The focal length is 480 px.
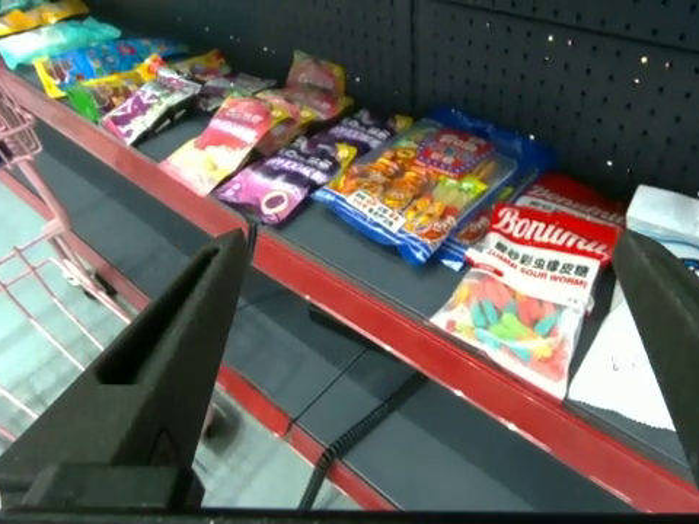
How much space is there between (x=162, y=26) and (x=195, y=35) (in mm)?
116

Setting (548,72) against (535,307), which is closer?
(535,307)

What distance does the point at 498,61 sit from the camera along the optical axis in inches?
22.16

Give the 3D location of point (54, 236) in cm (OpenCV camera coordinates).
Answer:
(-56.1, -4.9, 99.4)

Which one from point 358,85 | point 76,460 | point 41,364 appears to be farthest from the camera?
point 41,364

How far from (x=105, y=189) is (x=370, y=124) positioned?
954 millimetres

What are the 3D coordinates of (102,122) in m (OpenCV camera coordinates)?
(-0.360, -0.206, 0.756)

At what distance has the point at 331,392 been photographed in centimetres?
87.7

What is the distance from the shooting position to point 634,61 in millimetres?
460

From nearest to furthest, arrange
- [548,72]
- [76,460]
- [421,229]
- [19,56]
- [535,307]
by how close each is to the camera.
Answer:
1. [76,460]
2. [535,307]
3. [421,229]
4. [548,72]
5. [19,56]

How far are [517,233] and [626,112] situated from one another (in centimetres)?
19.6

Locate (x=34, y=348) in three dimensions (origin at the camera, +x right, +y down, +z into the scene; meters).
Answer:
(-0.677, 0.188, 1.127)

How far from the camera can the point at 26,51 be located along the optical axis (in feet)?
3.134

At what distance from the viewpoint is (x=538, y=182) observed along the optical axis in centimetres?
56.6

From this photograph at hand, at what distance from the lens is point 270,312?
3.330 feet

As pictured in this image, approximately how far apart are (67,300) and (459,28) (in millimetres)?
1080

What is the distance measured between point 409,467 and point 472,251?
0.448 metres

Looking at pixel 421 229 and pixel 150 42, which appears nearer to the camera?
pixel 421 229

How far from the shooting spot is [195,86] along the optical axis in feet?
2.491

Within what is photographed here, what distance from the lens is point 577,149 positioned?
55.6cm

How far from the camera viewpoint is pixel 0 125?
46.8 centimetres

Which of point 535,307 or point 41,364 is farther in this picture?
point 41,364

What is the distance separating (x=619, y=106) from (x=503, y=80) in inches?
5.48
